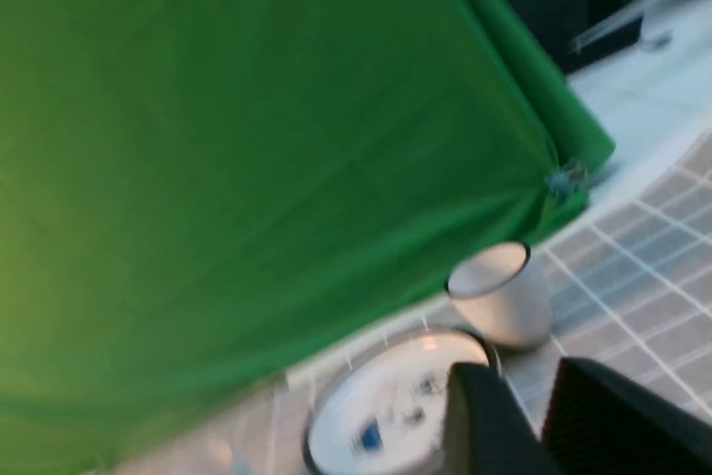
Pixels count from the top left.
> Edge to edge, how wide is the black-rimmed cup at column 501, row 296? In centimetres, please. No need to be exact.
7 cm
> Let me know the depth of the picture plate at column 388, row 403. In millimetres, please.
543 mm
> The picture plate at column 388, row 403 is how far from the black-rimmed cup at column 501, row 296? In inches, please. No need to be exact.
6 in
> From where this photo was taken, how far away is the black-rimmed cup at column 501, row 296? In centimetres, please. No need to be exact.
48 cm
